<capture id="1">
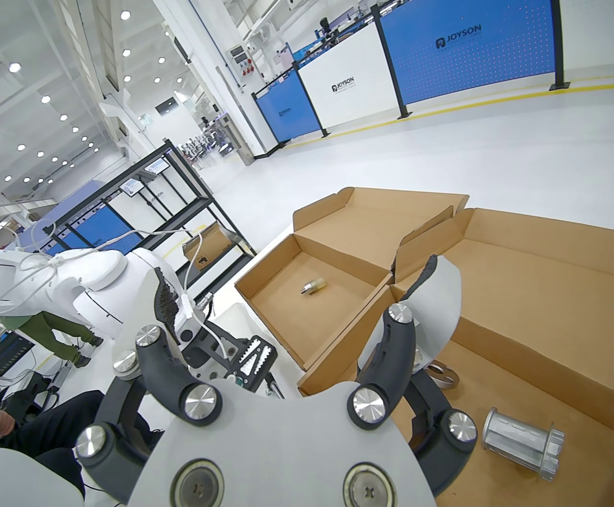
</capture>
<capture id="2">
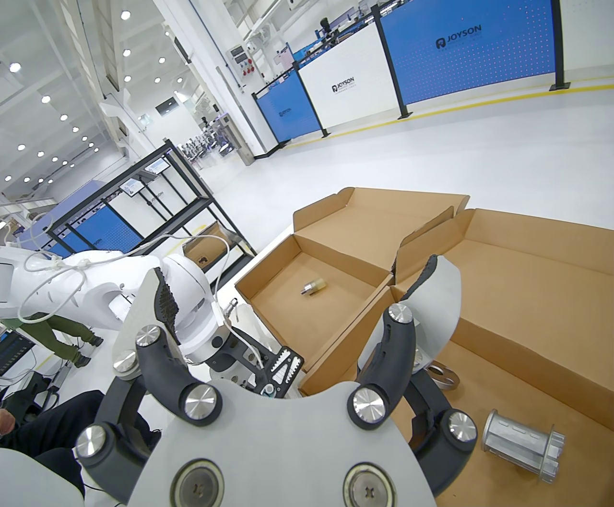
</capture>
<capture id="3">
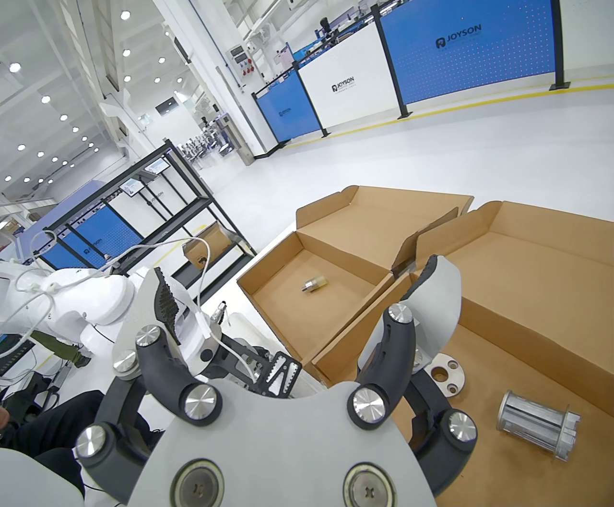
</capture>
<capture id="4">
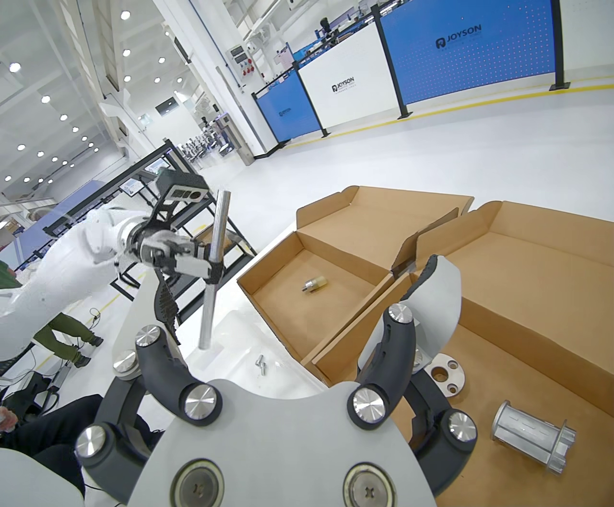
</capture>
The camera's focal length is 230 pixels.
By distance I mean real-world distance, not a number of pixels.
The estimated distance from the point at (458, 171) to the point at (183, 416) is 78.3 inches.
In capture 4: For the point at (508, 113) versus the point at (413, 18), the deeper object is the point at (413, 18).
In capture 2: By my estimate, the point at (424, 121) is 96.0 inches from the camera.
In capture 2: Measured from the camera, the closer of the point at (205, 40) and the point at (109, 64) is the point at (205, 40).
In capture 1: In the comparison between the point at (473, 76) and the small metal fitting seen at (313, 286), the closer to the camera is the small metal fitting seen at (313, 286).
